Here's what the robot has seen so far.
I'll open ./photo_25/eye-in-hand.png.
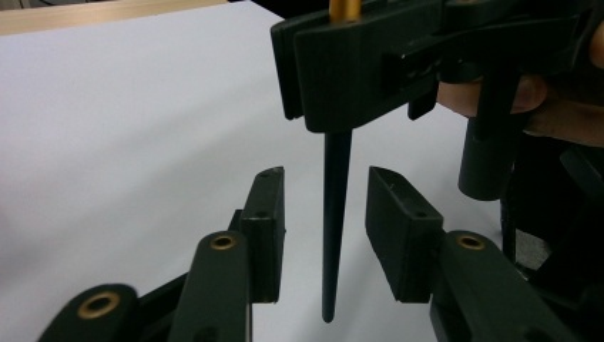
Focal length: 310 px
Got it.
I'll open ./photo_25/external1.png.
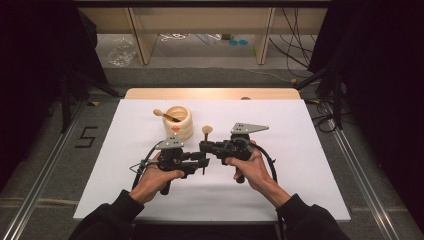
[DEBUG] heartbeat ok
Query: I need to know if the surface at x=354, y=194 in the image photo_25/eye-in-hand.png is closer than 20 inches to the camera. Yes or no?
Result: Yes.
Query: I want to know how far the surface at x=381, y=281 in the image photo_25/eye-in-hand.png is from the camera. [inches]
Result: The surface at x=381, y=281 in the image photo_25/eye-in-hand.png sits about 9.1 inches away.
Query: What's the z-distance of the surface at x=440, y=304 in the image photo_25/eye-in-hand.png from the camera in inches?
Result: Roughly 2.8 inches.
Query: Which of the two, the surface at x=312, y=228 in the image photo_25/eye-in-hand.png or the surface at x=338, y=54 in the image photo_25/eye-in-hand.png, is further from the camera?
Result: The surface at x=312, y=228 in the image photo_25/eye-in-hand.png is the farther one.
